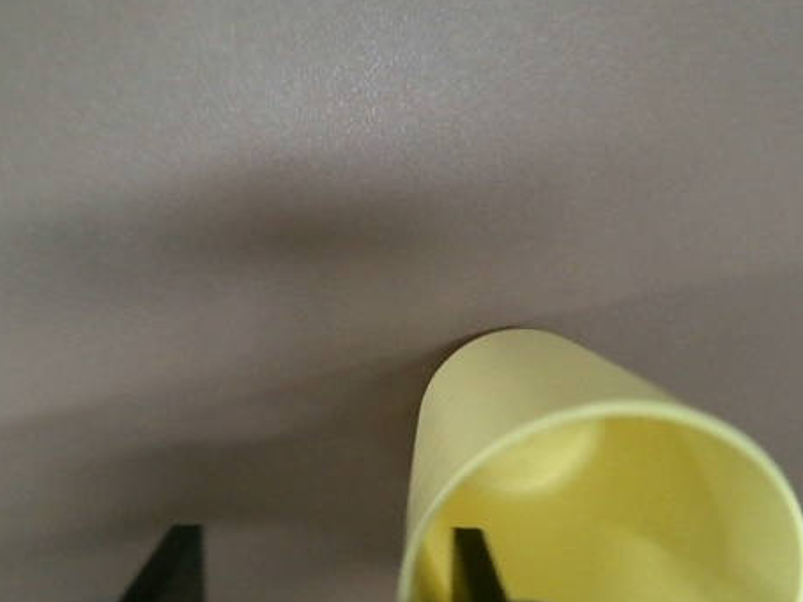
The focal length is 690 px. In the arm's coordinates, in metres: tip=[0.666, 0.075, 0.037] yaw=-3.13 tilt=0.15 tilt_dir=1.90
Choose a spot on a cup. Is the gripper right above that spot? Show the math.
Cup: at (630, 512)
Spot straight below the gripper: (328, 463)
Offset right in the image ≈ 0.082 m
Offset up in the image ≈ -0.003 m
Image right, in the arm's axes = (cos(yaw), sin(yaw)) = (cos(-3.13), sin(-3.13)) = (-1.000, -0.012)
Image up, in the arm's axes = (-sin(yaw), cos(yaw)) = (0.012, -1.000)
Move = offset right × image right + offset up × image up = 0.082 × (-1.000, -0.012) + (-0.003) × (0.012, -1.000) = (-0.082, 0.002) m
Goal = tip + move = (0.666, 0.075) + (-0.082, 0.002) = (0.584, 0.077) m
Distance to move = √((-0.082)² + 0.002²) = 0.082 m
Lined up (within 0.02 m)? 0.082 ≥ 0.02, so no
